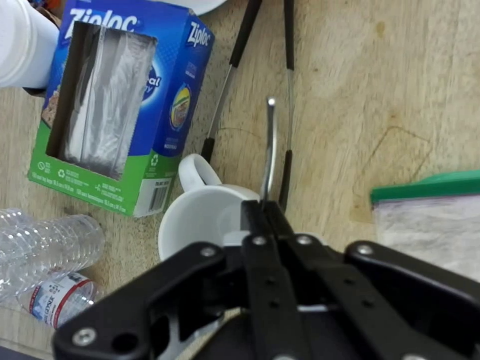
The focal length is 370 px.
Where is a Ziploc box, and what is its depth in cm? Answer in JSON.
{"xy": [132, 195], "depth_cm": 34.7}
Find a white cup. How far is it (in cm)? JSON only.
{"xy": [3, 35], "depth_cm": 32.3}
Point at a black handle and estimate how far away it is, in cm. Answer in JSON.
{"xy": [243, 30], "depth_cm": 37.6}
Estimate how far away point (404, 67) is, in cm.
33.7
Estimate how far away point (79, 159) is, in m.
0.385
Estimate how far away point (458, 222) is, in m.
0.323
